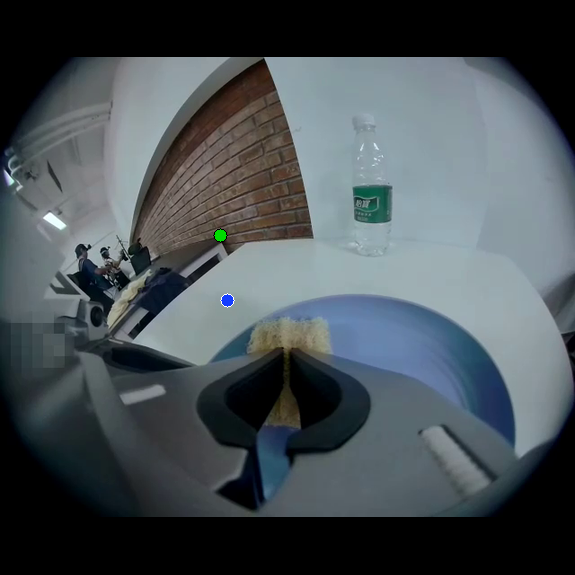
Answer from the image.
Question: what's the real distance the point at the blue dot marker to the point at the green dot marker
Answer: 718 millimetres

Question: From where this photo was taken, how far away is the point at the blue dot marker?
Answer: 235 millimetres

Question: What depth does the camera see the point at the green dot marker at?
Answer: 790 millimetres

